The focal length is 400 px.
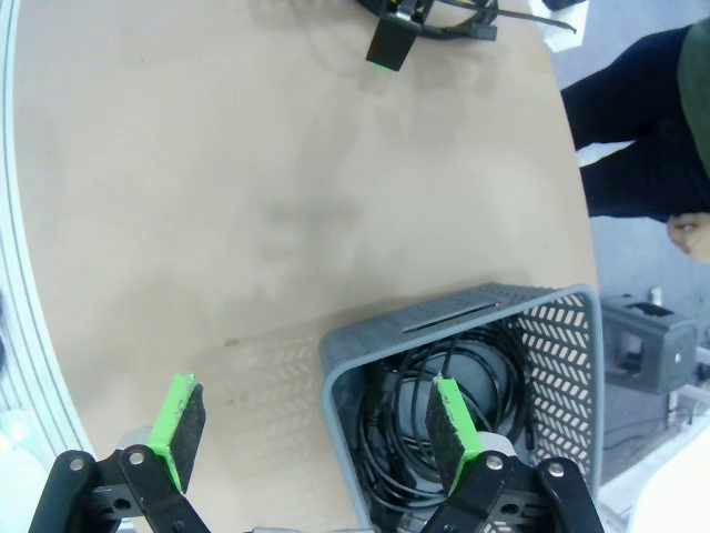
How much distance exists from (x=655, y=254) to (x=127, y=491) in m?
1.990

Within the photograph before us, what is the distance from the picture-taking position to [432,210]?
37.6cm

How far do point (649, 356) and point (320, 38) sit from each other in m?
1.415

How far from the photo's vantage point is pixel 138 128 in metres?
0.320

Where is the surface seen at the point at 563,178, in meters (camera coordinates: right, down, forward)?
(0.231, -0.109, 0.400)

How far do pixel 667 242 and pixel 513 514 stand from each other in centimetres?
200.8

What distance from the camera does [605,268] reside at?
141.2 centimetres

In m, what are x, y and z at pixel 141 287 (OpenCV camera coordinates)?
(-0.194, 0.010, 0.334)

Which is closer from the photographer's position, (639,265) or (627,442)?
(639,265)

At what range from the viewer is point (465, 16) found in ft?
1.194

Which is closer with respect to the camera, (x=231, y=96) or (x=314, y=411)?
(x=231, y=96)

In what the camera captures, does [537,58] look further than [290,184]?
Yes

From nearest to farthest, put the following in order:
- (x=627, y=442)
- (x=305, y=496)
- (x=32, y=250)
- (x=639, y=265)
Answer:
(x=32, y=250)
(x=305, y=496)
(x=639, y=265)
(x=627, y=442)

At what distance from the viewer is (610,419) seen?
1.505 metres

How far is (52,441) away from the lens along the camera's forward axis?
0.322 metres

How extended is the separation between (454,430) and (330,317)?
0.865 feet

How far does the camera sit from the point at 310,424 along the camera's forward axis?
0.373 m

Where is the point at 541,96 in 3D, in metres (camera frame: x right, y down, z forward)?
(0.209, -0.201, 0.387)

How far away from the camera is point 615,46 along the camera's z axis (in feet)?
4.242

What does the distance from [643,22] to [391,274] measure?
6.830ft

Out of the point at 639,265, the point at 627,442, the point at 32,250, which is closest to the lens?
the point at 32,250

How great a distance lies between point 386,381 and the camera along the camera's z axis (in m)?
0.348

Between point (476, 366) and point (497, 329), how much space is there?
4.5cm
